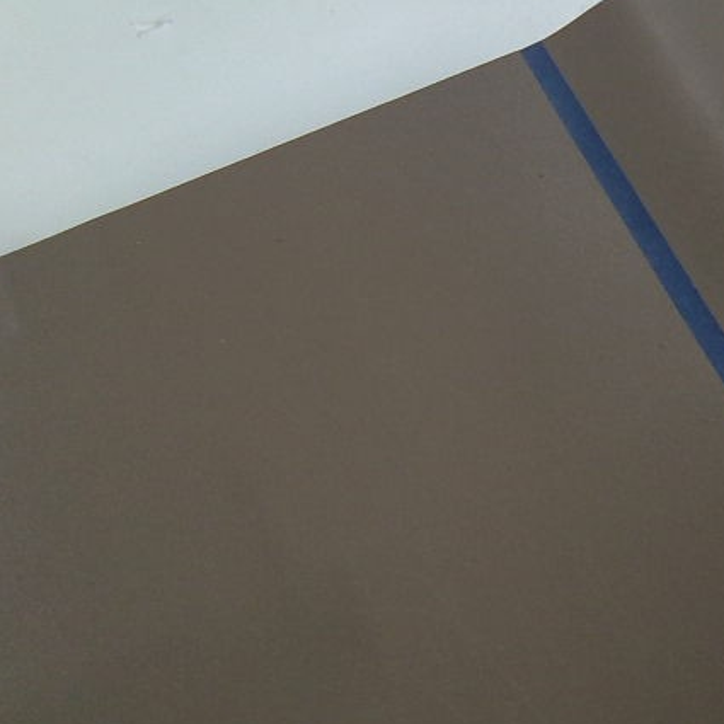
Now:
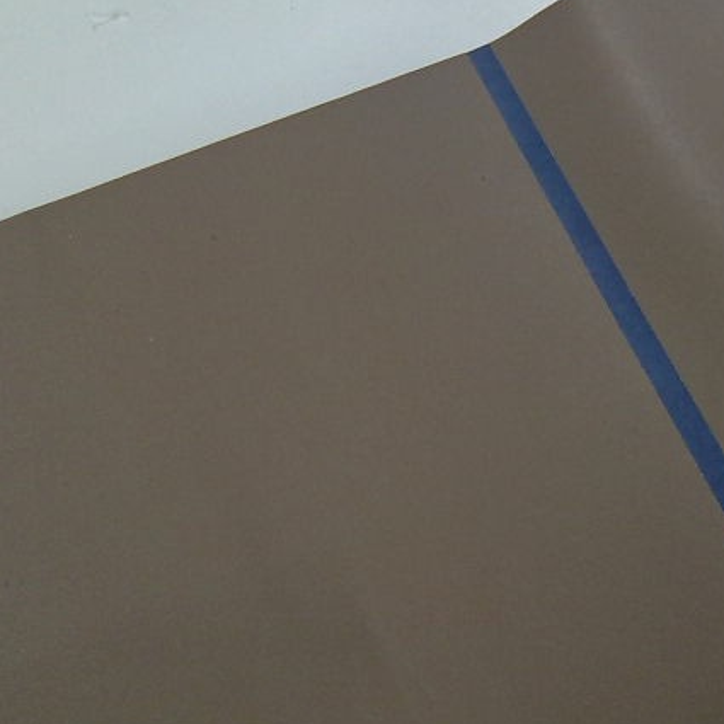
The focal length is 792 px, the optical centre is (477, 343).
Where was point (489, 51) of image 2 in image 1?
[542, 49]
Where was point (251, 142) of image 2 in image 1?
[311, 145]
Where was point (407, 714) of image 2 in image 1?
[489, 704]
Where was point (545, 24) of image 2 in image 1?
[597, 21]
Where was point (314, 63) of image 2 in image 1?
[358, 67]
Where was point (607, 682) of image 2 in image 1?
[685, 670]
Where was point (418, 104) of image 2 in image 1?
[473, 104]
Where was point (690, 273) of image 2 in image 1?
out of view
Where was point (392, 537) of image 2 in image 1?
[466, 530]
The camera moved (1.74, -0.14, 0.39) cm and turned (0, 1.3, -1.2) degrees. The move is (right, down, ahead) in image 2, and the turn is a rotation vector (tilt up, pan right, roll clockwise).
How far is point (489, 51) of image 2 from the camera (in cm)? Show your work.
Match in image 1: (542, 49)
Lens distortion: small
Without the rotation = (542, 49) rotated by (0, -1.3, 1.2) degrees = (530, 51)
Disparity in x = 530 - 489 = 41 px
Pixels from centre = 530 - 477 = 53 px
Depth = (focal length × move right - pixels from centre × move ahead) / disparity = (792 × 1.74 - 53 × 0.39) / 41 = (1378.08 - 20.67) / 41 = 1357.41 / 41 = 33.1 cm
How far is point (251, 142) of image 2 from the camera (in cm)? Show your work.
Match in image 1: (311, 145)
Lens distortion: small
Without the rotation = (311, 145) rotated by (0, -1.3, 1.2) degrees = (296, 140)
Disparity in x = 296 - 251 = 45 px
Pixels from centre = 296 - 477 = -181 px
Depth = (focal length × move right - pixels from centre × move ahead) / disparity = (792 × 1.74 - (-181) × 0.39) / 45 = (1378.08 - (-70.59)) / 45 = 1448.67 / 45 = 32.2 cm
